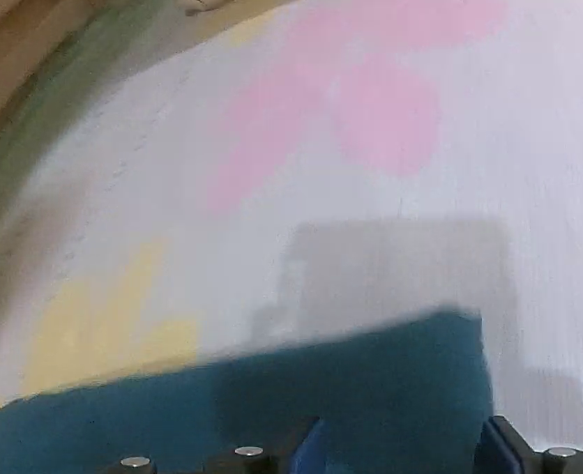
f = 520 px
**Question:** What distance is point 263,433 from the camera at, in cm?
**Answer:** 16.6

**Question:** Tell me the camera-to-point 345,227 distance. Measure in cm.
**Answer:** 21.4

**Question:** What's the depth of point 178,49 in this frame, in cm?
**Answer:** 54.6

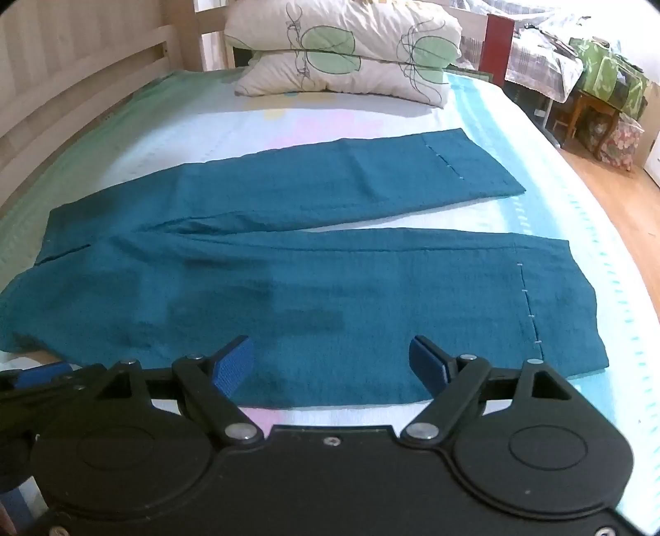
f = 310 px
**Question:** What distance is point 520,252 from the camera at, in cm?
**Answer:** 35.3

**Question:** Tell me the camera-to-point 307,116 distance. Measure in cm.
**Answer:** 61.0

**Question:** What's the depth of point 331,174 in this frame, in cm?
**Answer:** 45.0

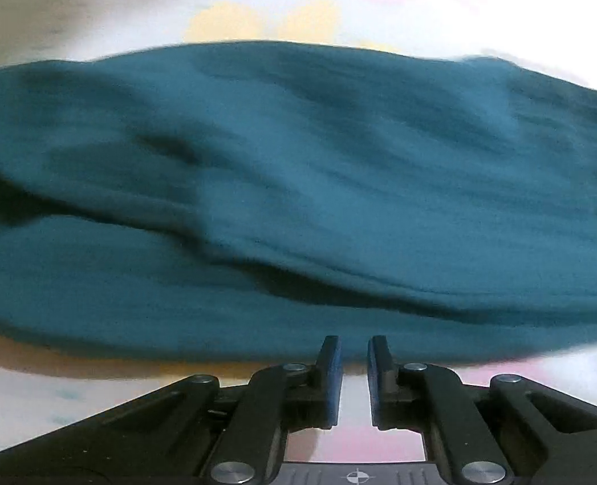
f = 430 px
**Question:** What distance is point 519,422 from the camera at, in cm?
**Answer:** 6.9

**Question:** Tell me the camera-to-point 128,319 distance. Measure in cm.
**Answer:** 19.5

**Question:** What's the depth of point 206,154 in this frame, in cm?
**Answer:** 23.6

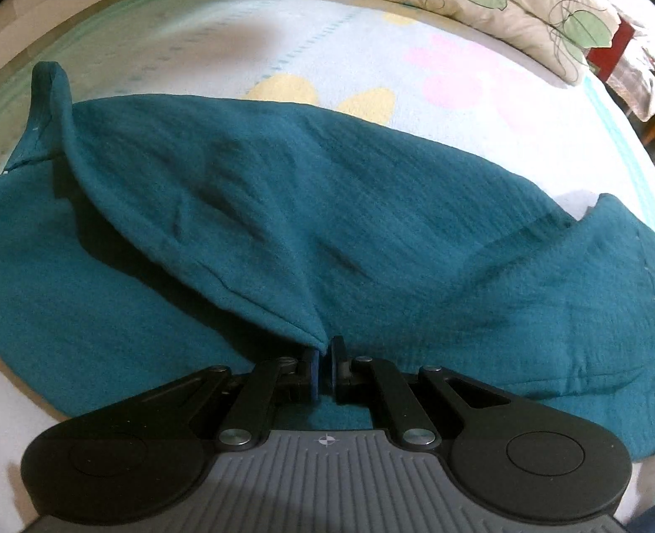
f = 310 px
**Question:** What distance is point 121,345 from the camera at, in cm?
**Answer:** 12.6

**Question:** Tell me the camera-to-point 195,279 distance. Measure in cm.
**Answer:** 13.8

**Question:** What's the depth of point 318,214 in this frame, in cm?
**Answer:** 16.0

